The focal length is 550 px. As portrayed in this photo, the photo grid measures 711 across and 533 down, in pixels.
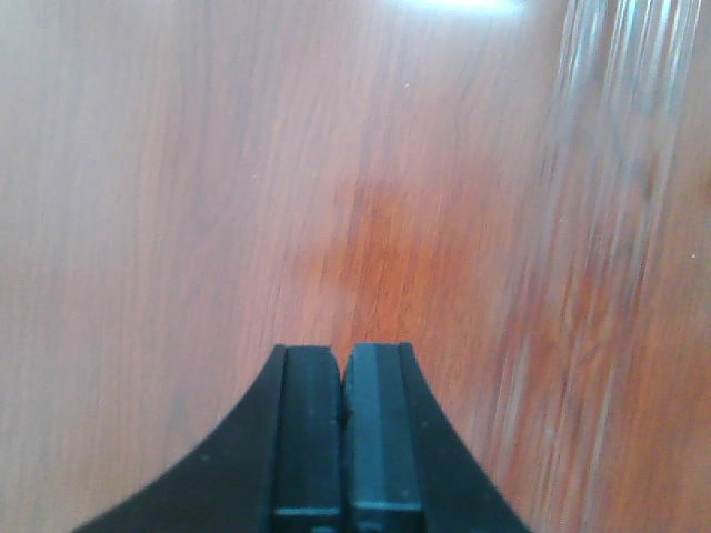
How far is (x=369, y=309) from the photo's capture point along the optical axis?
11.09 inches

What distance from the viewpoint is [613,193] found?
25.4 cm

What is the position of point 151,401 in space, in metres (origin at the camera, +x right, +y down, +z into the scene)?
(-0.100, 0.084, 0.290)

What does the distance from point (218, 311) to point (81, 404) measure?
87 mm

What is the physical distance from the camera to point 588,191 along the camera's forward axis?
0.255 meters

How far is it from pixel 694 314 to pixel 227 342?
22.8cm

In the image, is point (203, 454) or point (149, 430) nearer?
point (203, 454)

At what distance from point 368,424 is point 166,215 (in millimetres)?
220

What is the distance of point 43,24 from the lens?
26.4 cm

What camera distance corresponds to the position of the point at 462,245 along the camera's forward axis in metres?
0.273

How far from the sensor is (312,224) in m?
0.277

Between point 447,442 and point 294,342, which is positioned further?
point 294,342

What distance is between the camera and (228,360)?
287 mm

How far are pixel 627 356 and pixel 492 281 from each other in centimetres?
7.3

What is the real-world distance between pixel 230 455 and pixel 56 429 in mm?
265

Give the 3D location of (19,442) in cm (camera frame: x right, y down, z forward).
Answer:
(-16.9, 10.5, 29.1)

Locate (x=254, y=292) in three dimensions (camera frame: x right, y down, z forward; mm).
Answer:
(-45, 26, 282)

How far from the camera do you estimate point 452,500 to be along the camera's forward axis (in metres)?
0.068

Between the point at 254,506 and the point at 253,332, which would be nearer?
the point at 254,506

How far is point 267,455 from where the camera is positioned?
0.240 feet

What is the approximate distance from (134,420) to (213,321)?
0.067 meters
